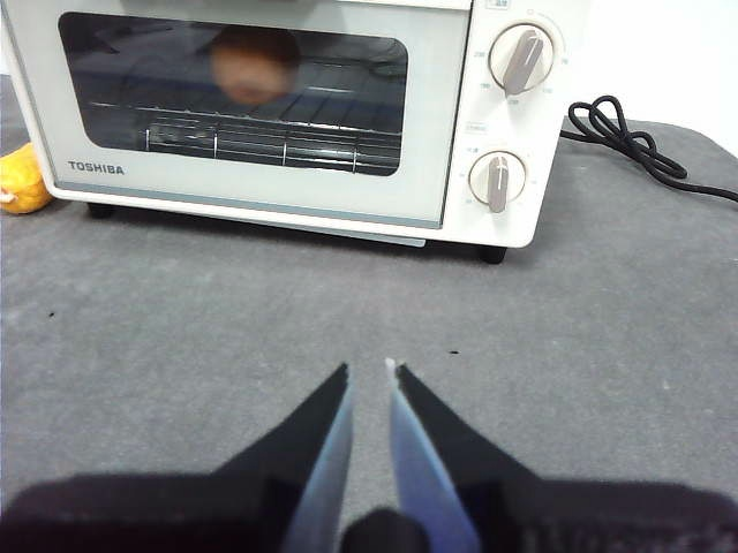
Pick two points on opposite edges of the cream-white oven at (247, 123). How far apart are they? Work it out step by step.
True span ≈ 36.2 cm
Edges: (28, 123), (560, 123)
Span in the image = 560 − 28 = 532 px
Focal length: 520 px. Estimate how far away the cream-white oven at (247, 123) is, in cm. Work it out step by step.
Depth = focal length × true span / span in the image = 520 × 36.2 / 532 = 35.4 cm
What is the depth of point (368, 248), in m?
0.412
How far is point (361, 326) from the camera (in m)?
0.333
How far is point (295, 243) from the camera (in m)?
0.411
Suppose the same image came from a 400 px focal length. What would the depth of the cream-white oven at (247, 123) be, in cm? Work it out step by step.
Depth = focal length × true span / span in the image = 400 × 36.2 / 532 = 27.2 cm
